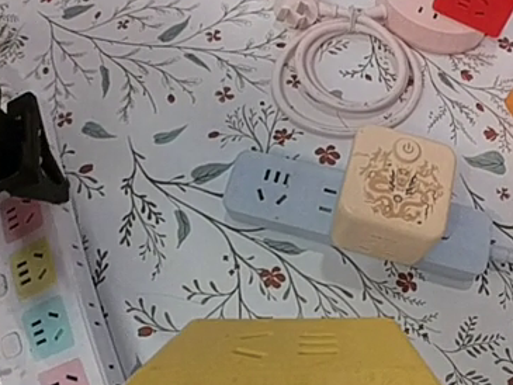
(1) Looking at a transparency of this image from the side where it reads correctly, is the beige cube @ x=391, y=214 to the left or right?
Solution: right
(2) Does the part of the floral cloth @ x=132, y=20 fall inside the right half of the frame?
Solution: no
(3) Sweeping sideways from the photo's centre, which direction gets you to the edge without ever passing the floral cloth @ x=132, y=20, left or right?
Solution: right
